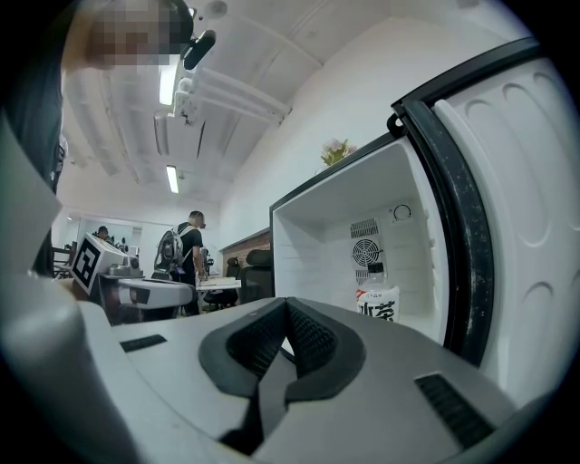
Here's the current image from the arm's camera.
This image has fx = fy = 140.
What's the z-distance of the point at (x=402, y=225) from the camera? Report lengths in cm. Leave out the unit. -> 30.3
does the point at (x=345, y=121) sit further than 60 cm away from the lens -> Yes
distance from camera to the point at (x=302, y=178)? Report lengths in cm. Leave out the unit. -> 107.7
From this vantage point, how far off is the point at (x=265, y=274)? Report lengths in cm. Leave out the unit. -> 113.2
How far is the point at (x=357, y=148) from where the picture was taken? Report lengths in cm. Leave out the unit. -> 44.6
